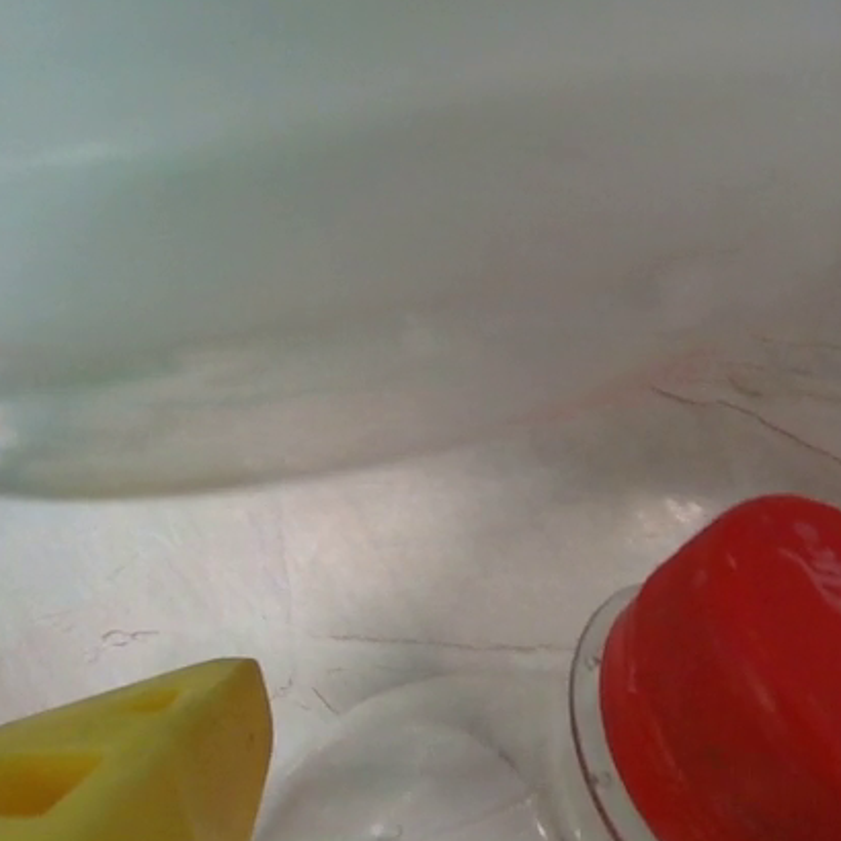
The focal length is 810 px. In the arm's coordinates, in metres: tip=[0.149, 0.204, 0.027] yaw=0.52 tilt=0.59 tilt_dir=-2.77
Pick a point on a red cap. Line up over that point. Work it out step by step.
Red cap: pixel (815, 702)
Where the gripper would land: (614, 628)
Offset right in the image ≈ 0.031 m
Offset up in the image ≈ 0.025 m, after correcting for the viewing angle (in raw pixels, the point is below the landing spot)
Image right, in the arm's axes = (cos(yaw), sin(yaw)) = (cos(0.52), sin(0.52)) = (0.868, 0.497)
Image up, in the arm's axes = (-sin(yaw), cos(yaw)) = (-0.497, 0.868)
Move = offset right × image right + offset up × image up = 0.031 × (0.868, 0.497) + 0.025 × (-0.497, 0.868) = (0.014, 0.037) m
Goal = tip + move = (0.149, 0.204) + (0.014, 0.037) = (0.163, 0.241) m
Distance to move = √(0.014² + 0.037²) = 0.040 m
Lined up before the move (within 0.02 m)? 0.040 ≥ 0.02, so no
